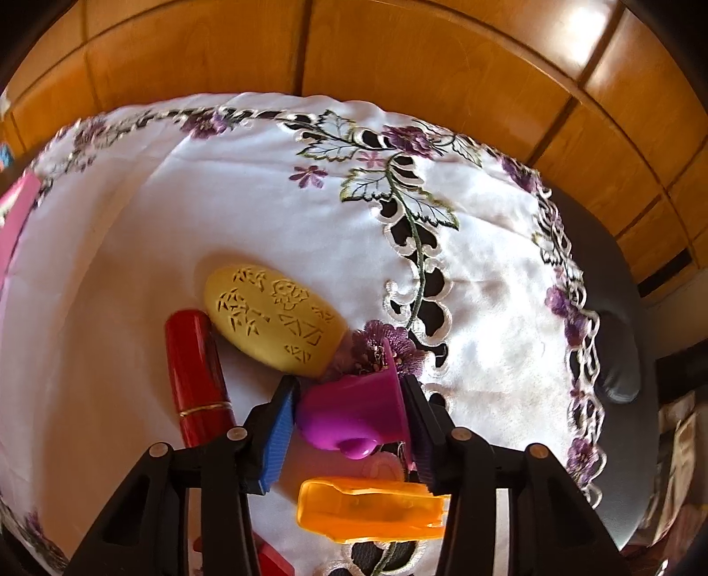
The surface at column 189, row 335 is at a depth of 0.110 m.
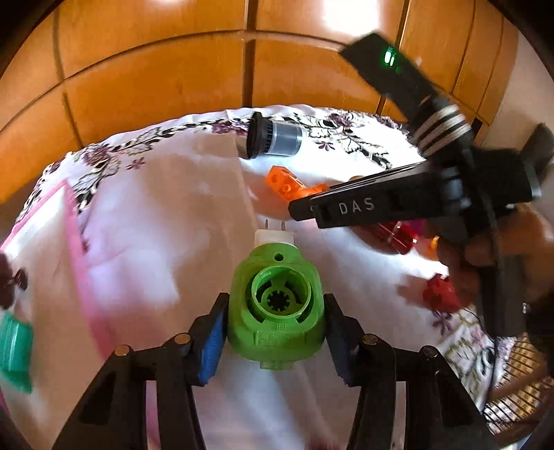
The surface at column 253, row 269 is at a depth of 0.109 m.
